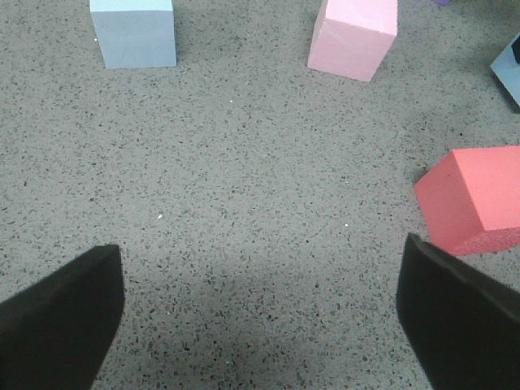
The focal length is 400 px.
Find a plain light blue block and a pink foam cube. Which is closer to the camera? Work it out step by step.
Plain light blue block: pixel (134, 28), depth ≈ 31.6 cm
Pink foam cube: pixel (468, 197), depth ≈ 27.1 cm
Compare the depths: 27.1 < 31.6
Closer to the camera: pink foam cube
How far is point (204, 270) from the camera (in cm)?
27.8
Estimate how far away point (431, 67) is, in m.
0.406
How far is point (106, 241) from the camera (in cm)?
27.8
